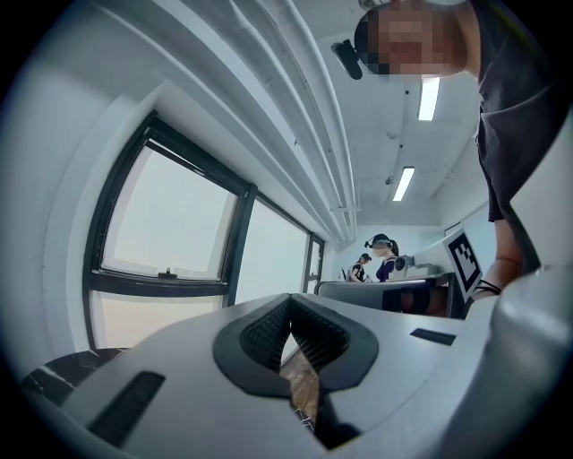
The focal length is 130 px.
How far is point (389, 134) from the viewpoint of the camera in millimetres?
1580

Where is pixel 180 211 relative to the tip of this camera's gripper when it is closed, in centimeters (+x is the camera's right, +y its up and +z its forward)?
(-65.3, 15.8, 57.9)

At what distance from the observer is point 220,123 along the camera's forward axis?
0.545 m

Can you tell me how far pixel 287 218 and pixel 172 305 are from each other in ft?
4.868

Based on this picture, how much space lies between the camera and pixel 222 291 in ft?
2.913

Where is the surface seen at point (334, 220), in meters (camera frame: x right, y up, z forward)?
(0.830, 0.151, 2.334)

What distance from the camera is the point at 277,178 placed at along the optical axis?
1027 mm

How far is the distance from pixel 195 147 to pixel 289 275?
1.808m

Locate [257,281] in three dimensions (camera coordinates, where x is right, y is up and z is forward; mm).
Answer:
(-310, -547, 1318)

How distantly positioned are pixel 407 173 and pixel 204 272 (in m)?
3.050

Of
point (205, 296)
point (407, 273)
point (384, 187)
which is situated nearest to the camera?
point (407, 273)

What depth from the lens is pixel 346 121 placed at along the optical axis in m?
1.603

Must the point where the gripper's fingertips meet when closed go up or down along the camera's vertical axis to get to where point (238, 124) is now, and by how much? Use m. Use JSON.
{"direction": "up", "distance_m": 0.662}

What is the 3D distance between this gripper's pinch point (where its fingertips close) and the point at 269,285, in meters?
1.522

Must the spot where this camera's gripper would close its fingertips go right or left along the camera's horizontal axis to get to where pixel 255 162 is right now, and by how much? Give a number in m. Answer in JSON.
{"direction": "left", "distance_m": 0.222}

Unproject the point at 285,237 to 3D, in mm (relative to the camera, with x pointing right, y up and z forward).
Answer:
(-34, -114, 1794)

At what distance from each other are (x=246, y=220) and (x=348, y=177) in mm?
978

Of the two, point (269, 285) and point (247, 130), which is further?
point (269, 285)

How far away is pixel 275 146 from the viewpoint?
3.170 ft

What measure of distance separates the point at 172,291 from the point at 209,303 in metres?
0.327

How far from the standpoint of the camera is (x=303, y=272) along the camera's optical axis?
2.303 meters

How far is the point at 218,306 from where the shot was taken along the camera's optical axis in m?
0.898

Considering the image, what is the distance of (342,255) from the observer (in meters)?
3.593

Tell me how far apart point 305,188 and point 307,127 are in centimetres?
80.1

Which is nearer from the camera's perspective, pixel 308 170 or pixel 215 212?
pixel 215 212

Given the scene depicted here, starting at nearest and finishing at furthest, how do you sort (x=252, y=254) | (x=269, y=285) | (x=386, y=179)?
1. (x=252, y=254)
2. (x=269, y=285)
3. (x=386, y=179)

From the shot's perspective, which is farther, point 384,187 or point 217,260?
point 384,187
